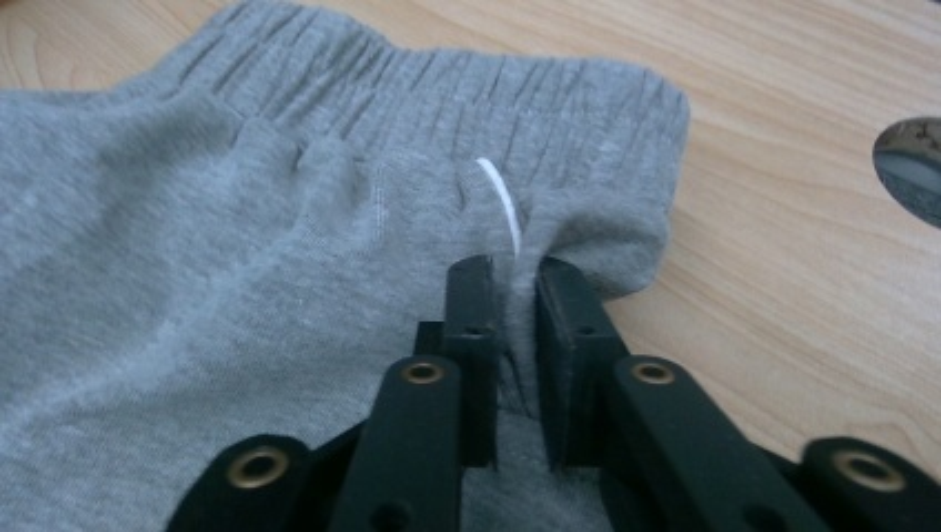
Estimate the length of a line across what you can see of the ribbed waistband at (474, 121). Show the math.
Physical size ≈ 13.8 cm
Edge pixels: (158, 65), (678, 158)
Size in pixels = sqrt((678 - 158)^2 + (158 - 65)^2) = 528 px
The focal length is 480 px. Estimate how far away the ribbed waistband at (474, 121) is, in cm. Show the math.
Depth = focal length * physical size / size in pixels = 480 * 13.8 / 528 = 12.5 cm
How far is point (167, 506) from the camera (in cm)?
8.9
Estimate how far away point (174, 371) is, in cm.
9.3
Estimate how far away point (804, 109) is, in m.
0.17
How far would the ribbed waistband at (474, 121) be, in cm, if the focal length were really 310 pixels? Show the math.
Depth = focal length * physical size / size in pixels = 310 * 13.8 / 528 = 8.1 cm
